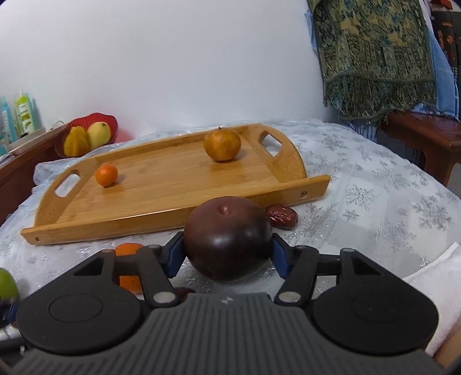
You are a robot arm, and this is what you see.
> Is the brownish round fruit at pixel column 221, row 143 small enough across to fit between gripper fingers set to 8.2 centimetres?
A: No
B: Yes
B
> Which side is the patterned cloth at pixel column 373, row 46 on compared to the red bowl at pixel column 85, row 121 in the image, right or left?
A: left
B: right
B
> To bring the brownish round fruit at pixel column 221, row 143 to the patterned cloth at pixel column 373, row 46, is the motion to the right or to the left in the image?
A: left
B: right
B
> Tell me whether the brownish round fruit at pixel column 221, row 143 has to head closer to the camera or farther from the camera to reach the patterned cloth at pixel column 373, row 46.
A: closer
B: farther
B
> Thinking about the brownish round fruit at pixel column 221, row 143, would the red bowl at pixel column 85, row 121 need to go farther away from the camera or closer to the camera to end up in the same spot?
A: closer
B: farther
A
